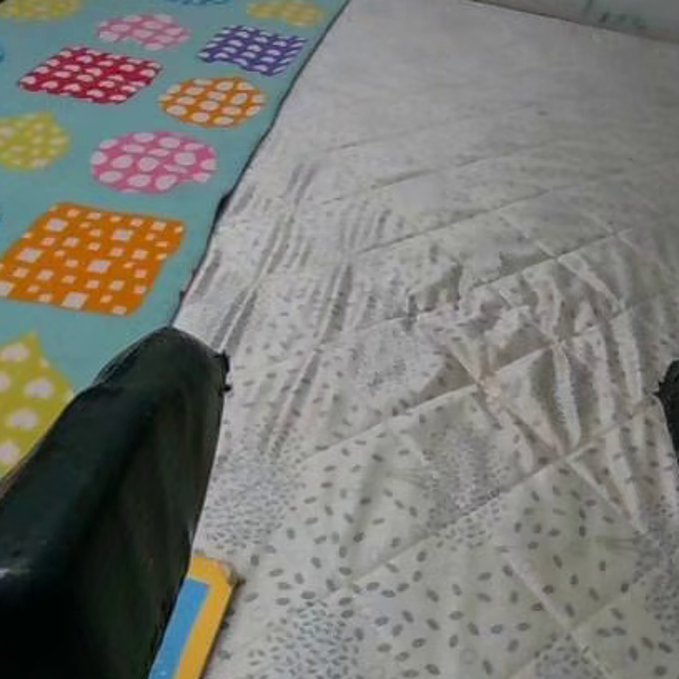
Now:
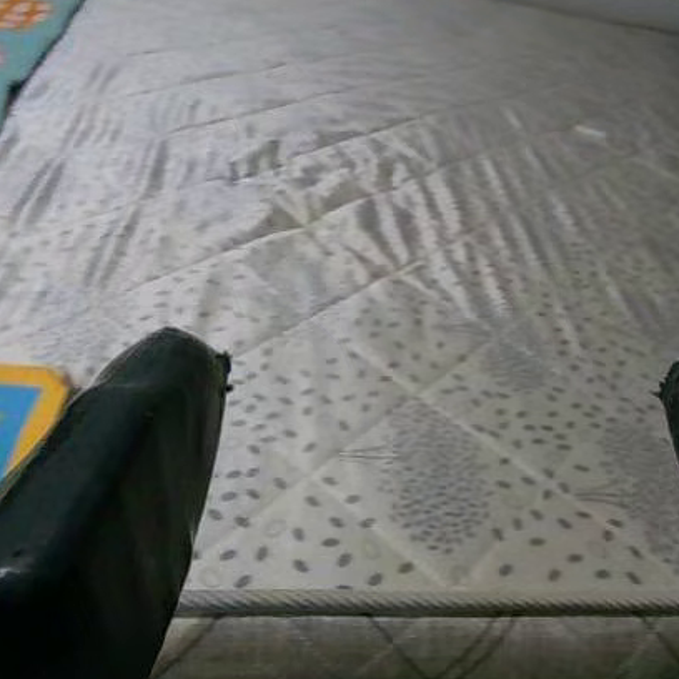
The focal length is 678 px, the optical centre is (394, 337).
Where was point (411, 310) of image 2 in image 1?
[576, 513]
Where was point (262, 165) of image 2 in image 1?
[441, 298]
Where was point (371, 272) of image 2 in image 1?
[539, 455]
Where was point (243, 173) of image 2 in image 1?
[422, 308]
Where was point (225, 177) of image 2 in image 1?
[403, 315]
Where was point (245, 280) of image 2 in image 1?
[409, 457]
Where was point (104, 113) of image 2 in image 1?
[298, 230]
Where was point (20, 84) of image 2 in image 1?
[229, 193]
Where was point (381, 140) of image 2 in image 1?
[569, 266]
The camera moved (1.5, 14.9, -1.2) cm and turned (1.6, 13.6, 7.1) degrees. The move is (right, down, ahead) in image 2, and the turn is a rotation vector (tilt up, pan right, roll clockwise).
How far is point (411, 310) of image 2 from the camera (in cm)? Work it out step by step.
Match in image 1: (576, 513)
Lens distortion: small
With the camera's turn undone = (576, 513) rotated by (-1.6, -13.6, -7.1) degrees = (433, 513)
Disparity in y = 513 - 310 = 203 px
Pixels from centre = 513 - 337 = 176 px
Depth = (focal length * move down - pixels from centre * move ahead) / disparity = (678 * 14.9 - 176 * (-1.2)) / 203 = (10102.2 - (-211.2)) / 203 = 10313.4 / 203 = 50.8 cm
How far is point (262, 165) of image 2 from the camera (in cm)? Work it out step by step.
Match in image 1: (441, 298)
Lens distortion: small
With the camera's turn undone = (441, 298) rotated by (-1.6, -13.6, -7.1) degrees = (275, 321)
Disparity in y = 321 - 165 = 156 px
Pixels from centre = 321 - 337 = -16 px
Depth = (focal length * move down - pixels from centre * move ahead) / disparity = (678 * 14.9 - (-16) * (-1.2)) / 156 = (10102.2 - 19.2) / 156 = 10083 / 156 = 64.6 cm
